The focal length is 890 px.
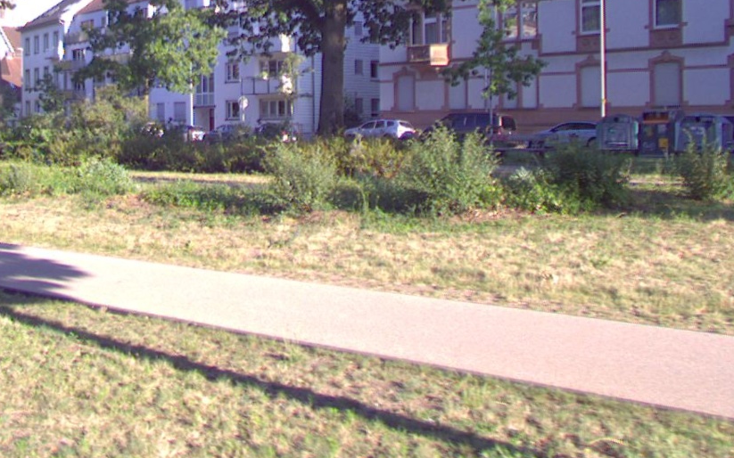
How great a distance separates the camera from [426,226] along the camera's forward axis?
1111 cm

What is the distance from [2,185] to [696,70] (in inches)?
1519

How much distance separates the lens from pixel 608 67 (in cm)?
4771

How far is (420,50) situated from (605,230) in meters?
43.7

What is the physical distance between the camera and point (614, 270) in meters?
8.54

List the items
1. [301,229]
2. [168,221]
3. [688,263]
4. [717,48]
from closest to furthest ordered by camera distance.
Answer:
[688,263] → [301,229] → [168,221] → [717,48]

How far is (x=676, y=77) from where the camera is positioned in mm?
46153

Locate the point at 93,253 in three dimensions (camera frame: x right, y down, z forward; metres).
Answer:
(-3.21, 0.30, 10.24)

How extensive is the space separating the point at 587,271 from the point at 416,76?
46.7 metres

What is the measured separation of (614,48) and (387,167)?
1279 inches

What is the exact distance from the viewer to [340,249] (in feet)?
32.6

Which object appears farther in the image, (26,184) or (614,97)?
(614,97)

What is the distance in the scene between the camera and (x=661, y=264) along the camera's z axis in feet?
28.6

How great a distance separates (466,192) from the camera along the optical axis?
1103cm

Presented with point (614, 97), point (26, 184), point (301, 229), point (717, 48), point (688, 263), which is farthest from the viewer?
point (614, 97)

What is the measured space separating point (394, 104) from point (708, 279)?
47.9 meters

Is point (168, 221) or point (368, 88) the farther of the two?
point (368, 88)

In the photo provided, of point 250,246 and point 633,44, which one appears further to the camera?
point 633,44

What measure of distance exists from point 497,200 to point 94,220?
552 centimetres

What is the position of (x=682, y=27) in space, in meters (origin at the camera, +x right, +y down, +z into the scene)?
(14.99, -9.58, 45.47)

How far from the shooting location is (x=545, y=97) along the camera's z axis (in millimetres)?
49912

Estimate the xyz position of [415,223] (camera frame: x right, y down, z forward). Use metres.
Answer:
(0.54, -0.08, 11.12)

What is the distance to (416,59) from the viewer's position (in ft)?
174
